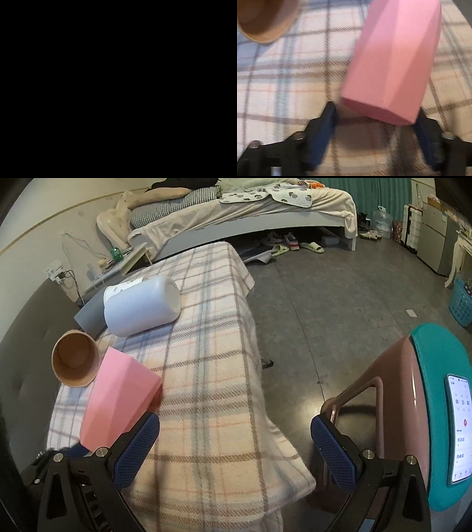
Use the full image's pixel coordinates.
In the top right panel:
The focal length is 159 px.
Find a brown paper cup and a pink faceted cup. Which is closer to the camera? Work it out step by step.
Brown paper cup: at (263, 4), depth ~ 18.7 cm
Pink faceted cup: at (393, 53), depth ~ 8.7 cm
Compare the depths: 8.7 < 18.7
Answer: pink faceted cup
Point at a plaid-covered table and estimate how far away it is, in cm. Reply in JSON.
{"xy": [275, 83], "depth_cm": 13.4}
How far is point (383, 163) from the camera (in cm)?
10.2
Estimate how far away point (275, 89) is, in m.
0.132
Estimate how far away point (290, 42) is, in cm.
16.2
